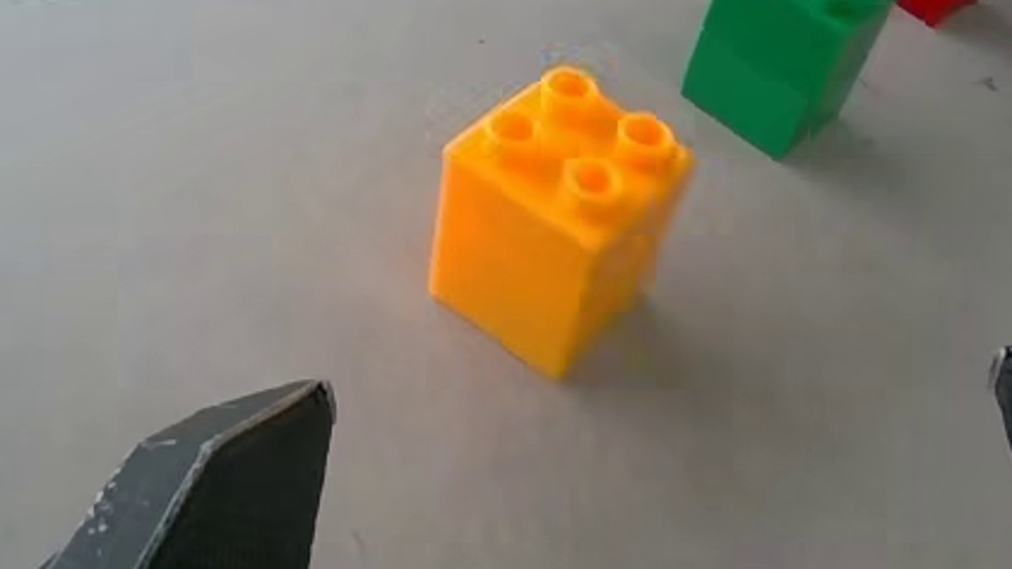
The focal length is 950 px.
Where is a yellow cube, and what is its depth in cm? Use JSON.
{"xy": [554, 217], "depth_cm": 14.8}
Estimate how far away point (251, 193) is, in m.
0.18
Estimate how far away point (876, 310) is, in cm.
19.5
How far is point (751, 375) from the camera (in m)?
0.18
